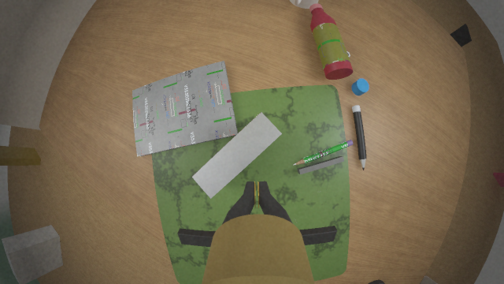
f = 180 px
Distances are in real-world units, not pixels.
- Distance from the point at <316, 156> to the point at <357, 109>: 0.13 meters
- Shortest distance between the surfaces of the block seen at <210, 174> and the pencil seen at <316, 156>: 0.05 meters
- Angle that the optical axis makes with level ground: 85 degrees
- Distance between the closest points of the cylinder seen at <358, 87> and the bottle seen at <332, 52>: 0.02 meters
